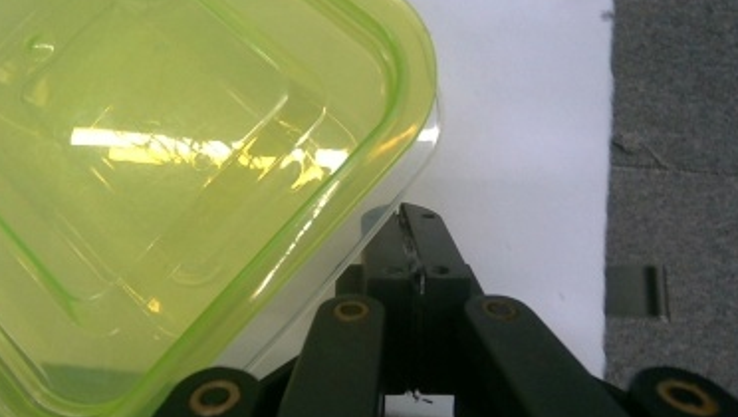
What is the distance between pixel [280, 259] and pixel [219, 68], measured point to point? Give it in mm.
=> 71 millimeters
Pixel [552, 132] closer than 92 millimeters to the lens?
=> nope
depth check: pixel [510, 273] beyond pixel [280, 259]?
=> yep
Pixel [219, 68] and pixel [725, 86]: which is further from the camera?
=> pixel [725, 86]
